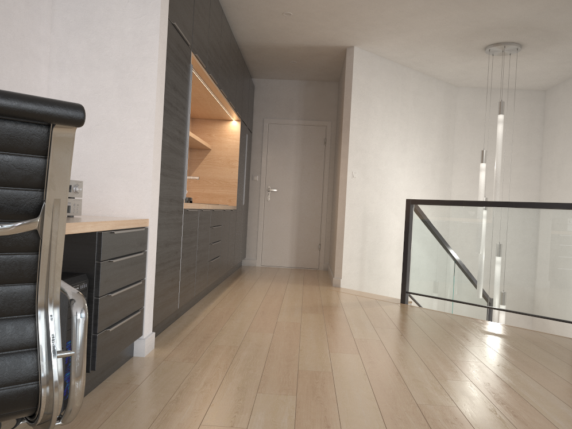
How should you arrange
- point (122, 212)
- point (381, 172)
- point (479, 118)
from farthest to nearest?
point (479, 118)
point (381, 172)
point (122, 212)

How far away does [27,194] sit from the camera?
0.85 m

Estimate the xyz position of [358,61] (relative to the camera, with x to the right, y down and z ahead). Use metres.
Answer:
(0.81, -1.72, 5.73)

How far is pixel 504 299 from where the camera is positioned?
418 cm

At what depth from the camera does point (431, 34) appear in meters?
5.20

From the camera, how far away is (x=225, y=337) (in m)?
3.26

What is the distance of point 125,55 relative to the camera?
9.07 ft

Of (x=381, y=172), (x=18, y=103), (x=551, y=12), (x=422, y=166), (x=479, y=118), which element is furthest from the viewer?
(x=479, y=118)

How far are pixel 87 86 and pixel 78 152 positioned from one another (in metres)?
0.36

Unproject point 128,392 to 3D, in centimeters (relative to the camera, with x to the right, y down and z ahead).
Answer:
(-69, 78, 224)

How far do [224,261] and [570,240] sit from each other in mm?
3225

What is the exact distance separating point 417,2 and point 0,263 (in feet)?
14.3

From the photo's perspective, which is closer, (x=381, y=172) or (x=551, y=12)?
(x=551, y=12)

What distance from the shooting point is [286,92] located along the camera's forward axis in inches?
288

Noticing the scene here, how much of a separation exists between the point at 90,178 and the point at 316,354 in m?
1.62

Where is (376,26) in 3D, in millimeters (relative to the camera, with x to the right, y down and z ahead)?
(895, -1863, 5037)

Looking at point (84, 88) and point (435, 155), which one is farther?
point (435, 155)

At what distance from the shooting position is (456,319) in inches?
168

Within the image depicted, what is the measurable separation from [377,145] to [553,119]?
2703 millimetres

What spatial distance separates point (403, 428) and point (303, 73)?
563 centimetres

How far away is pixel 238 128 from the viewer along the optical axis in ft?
20.0

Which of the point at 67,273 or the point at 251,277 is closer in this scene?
the point at 67,273

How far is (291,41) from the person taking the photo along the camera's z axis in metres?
5.64
